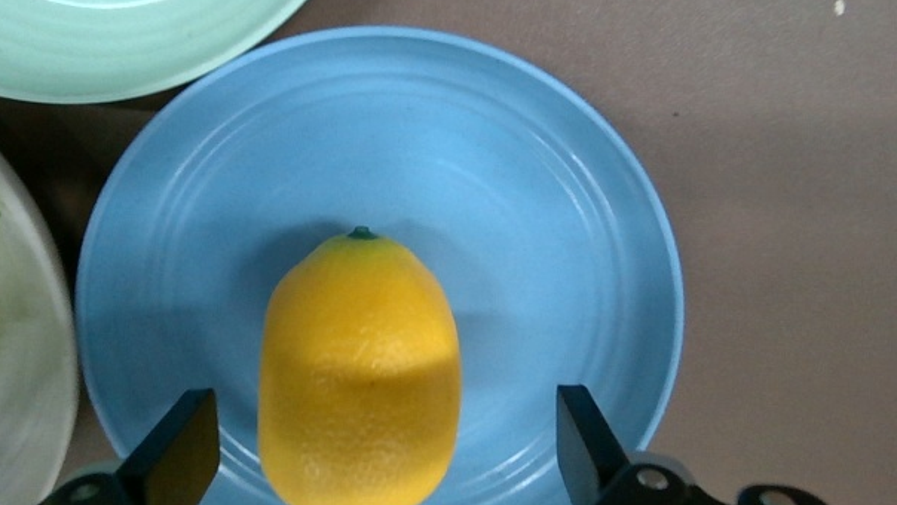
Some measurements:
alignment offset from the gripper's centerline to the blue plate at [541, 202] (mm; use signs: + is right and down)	(50, -51)
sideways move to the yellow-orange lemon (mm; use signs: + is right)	-5
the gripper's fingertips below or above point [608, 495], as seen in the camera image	above
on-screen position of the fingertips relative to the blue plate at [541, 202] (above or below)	below
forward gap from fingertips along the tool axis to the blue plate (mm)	34
